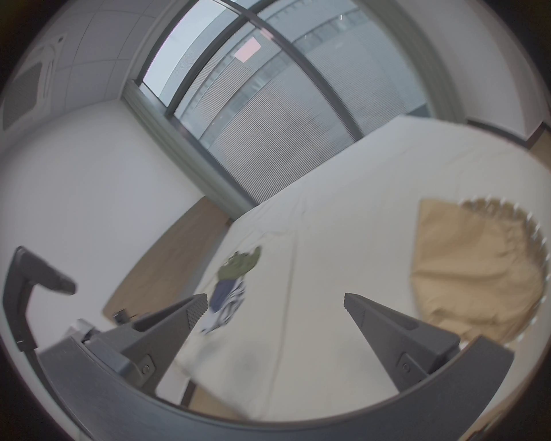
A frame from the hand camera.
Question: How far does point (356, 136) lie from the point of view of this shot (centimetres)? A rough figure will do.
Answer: Around 116 cm.

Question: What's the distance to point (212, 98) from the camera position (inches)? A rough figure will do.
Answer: It's 49 in away.

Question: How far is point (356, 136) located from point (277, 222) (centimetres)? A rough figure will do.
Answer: The distance is about 112 cm.

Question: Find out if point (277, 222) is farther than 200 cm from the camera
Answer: No

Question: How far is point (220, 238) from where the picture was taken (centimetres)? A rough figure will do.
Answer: The camera is 151 cm from point (220, 238).

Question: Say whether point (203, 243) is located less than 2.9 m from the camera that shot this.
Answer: Yes

